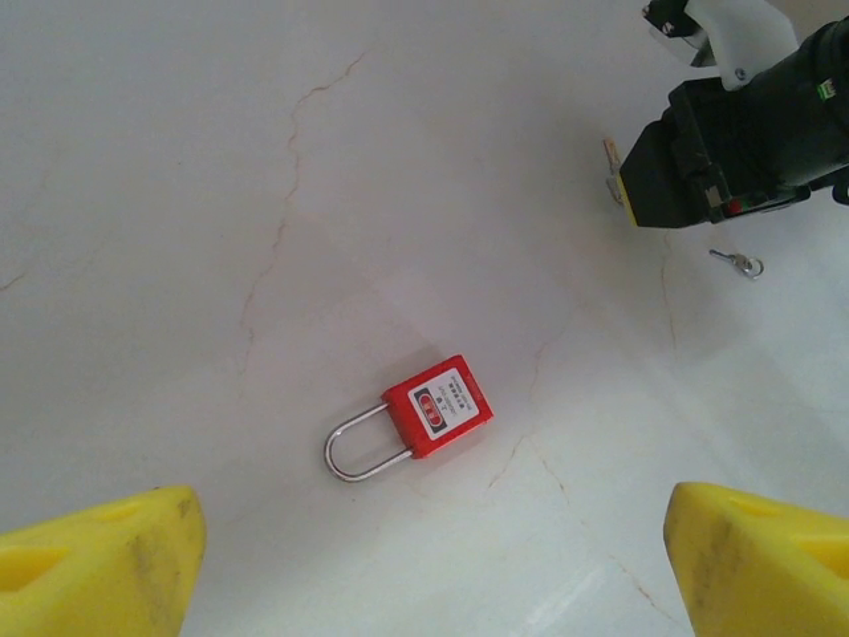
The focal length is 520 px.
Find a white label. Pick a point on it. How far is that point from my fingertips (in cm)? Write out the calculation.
Where the fingertips would meet: pixel (433, 512), depth ≈ 9.4 cm
White label: pixel (443, 404), depth ≈ 26.6 cm
Forward = object depth − fingertip depth = 26.6 − 9.4 = 17.2 cm
Right of the fingertips ≈ 0.8 cm
Down from the fingertips ≈ 0.9 cm
Straight-line distance = √(forward² + right² + down²) = √(17.2² + 0.8² + 0.9²) = 17.2 cm
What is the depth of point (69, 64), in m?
0.28
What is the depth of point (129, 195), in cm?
26.9
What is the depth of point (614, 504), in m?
0.30
